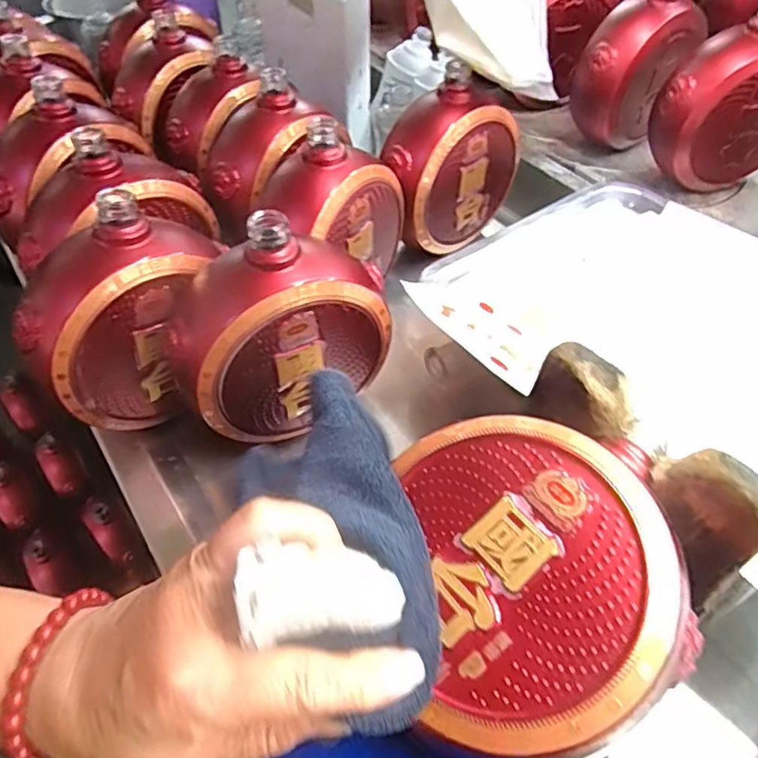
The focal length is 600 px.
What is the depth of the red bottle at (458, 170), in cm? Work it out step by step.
Edge pixels: (516, 121), (403, 241)
True span ≈ 14.3 cm
Span in pixels = √((516 - 403)² + (241 - 121)²) = 165 px
Depth = focal length · true span / span in pixels = 600 · 14.3 / 165 = 52.0 cm
